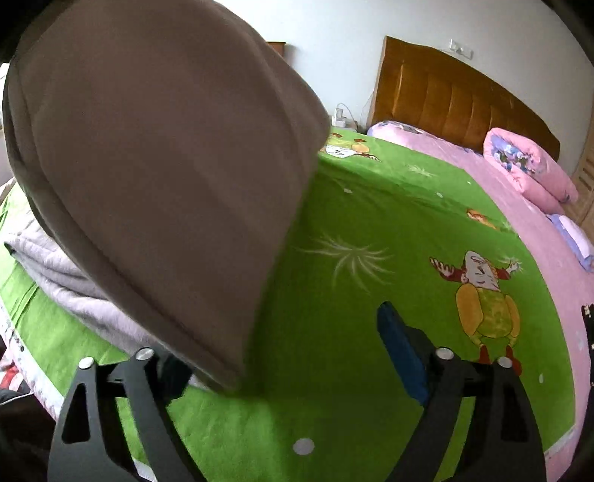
Camera distance of the point at (302, 251)? Use cm. Digits only.
=> 17.4
The point at (391, 84) is how far from the camera? Use cm. Digits only.
=> 108.9
How much distance separates the camera from the point at (328, 204)? Use cm. Digits only.
=> 22.6
Looking at this photo, is the point at (434, 340) or the point at (405, 127) farther from where the picture was taken?
=> point at (405, 127)
